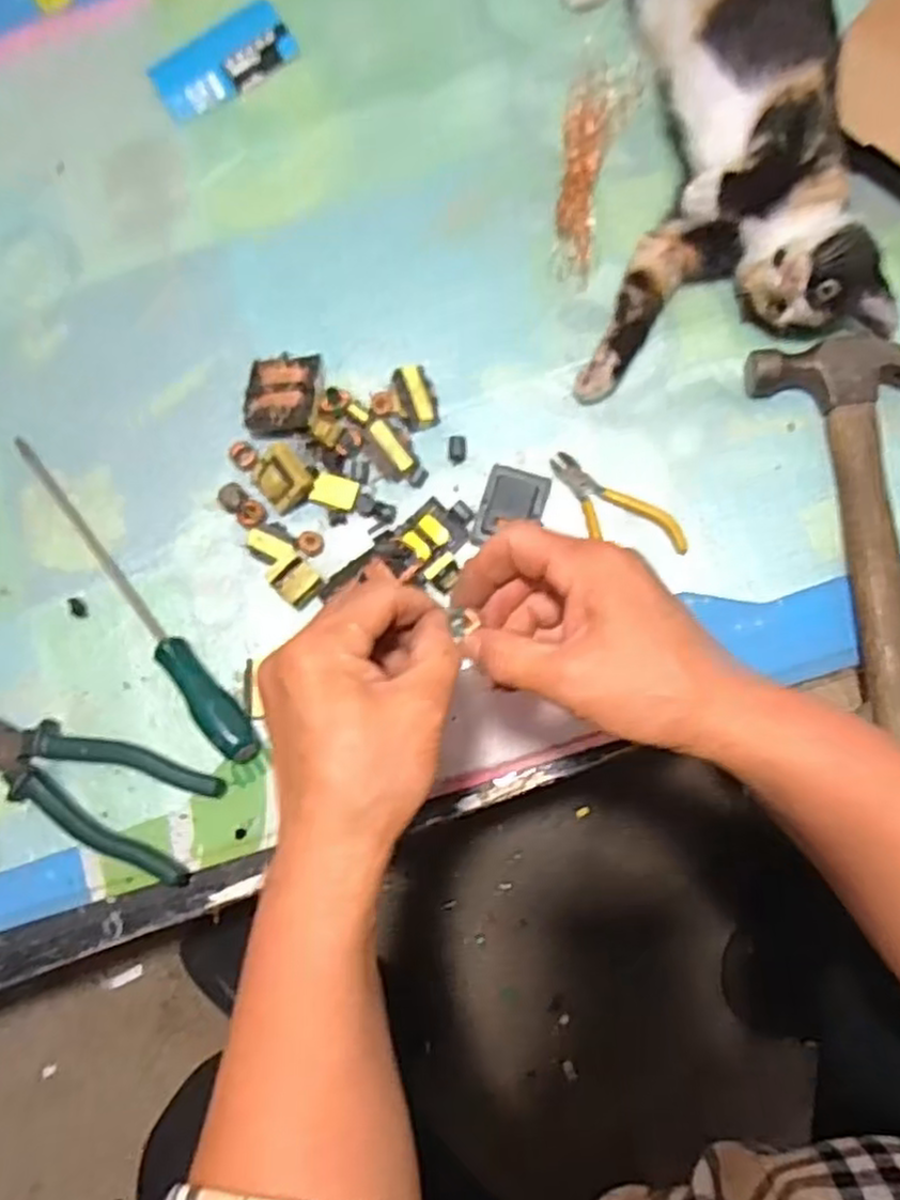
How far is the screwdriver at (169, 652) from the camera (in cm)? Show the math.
Opposite edges: (17, 449), (260, 751)
Real size parallel to the image plane ≈ 26.7 cm
Apparent size = √((260 - 17)² + (751 - 449)²) = 388 px
Focal length ≈ 790 px
Distance from the camera = focal length × real size / apparent size = 790 × 26.7 / 388 = 54.4 cm
